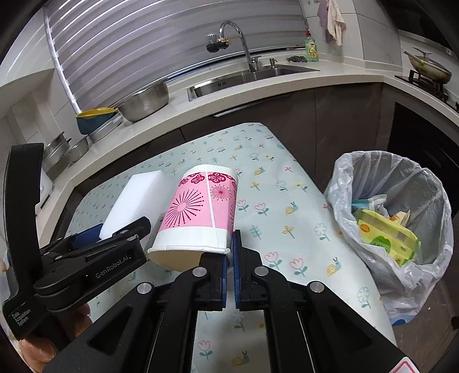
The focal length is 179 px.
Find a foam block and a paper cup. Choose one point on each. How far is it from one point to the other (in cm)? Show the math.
Foam block: pixel (134, 200), depth ≈ 17.0 cm
Paper cup: pixel (200, 212), depth ≈ 11.7 cm
Gap across the image ≈ 8.2 cm
Depth gap = 17.0 − 11.7 = 5.3 cm
Distance = √(gap across the image² + depth gap²) = √(8.2² + 5.3²) = 9.8 cm
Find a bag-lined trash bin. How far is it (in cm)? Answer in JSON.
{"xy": [344, 178], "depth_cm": 20.0}
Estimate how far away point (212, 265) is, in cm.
8.8
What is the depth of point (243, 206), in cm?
25.8
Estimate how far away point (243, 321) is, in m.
0.149
